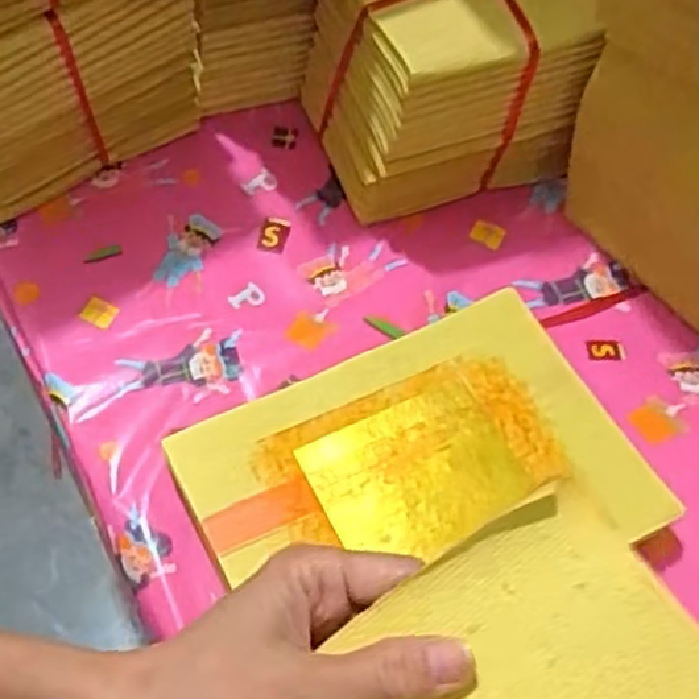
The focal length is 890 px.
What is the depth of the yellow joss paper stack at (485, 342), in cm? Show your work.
Opposite edges: (216, 569), (598, 401)
True size: about 22.8 cm
Apparent size = sqrt((598 - 216)^2 + (569 - 401)^2) = 417 px
Depth = focal length * true size / apparent size = 890 * 22.8 / 417 = 48.7 cm
